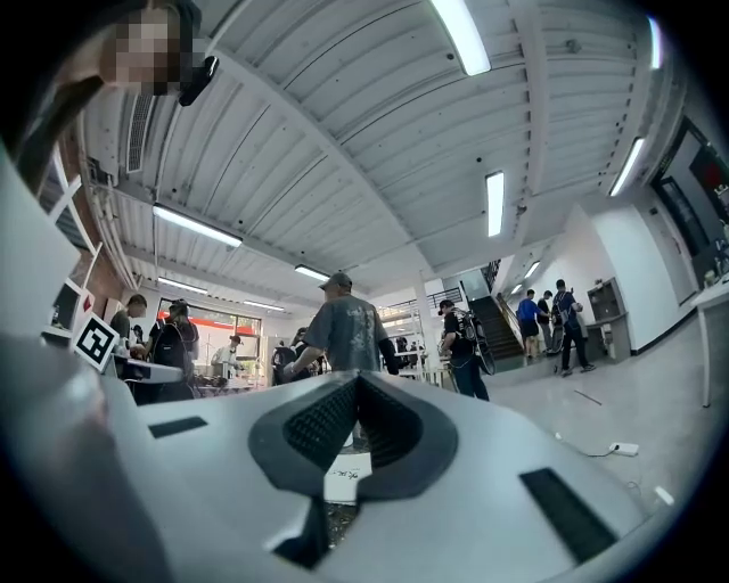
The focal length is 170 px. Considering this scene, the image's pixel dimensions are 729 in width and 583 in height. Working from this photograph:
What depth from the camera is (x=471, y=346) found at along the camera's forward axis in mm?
1806

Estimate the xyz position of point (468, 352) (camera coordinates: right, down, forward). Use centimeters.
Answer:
(129.0, 79.5, 180.3)

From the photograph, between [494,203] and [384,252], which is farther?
[384,252]

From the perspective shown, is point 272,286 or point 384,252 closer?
point 384,252

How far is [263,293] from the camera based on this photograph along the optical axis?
13.706ft

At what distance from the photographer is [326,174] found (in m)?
1.670

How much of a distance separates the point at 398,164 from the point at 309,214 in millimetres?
1294

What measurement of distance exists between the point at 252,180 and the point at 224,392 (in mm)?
2222

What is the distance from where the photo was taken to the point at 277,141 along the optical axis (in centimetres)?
123.5

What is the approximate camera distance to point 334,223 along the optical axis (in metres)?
2.396

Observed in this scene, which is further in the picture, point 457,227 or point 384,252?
point 384,252

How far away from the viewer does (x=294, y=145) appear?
1301 mm

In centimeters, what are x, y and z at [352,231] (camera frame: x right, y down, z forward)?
(-14.8, -86.1, 260.1)

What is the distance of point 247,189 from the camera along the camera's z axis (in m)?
1.650

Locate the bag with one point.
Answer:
(347, 477)

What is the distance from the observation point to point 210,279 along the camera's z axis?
3.139m

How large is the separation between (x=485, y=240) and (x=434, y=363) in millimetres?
2764

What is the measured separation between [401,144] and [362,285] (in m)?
3.437
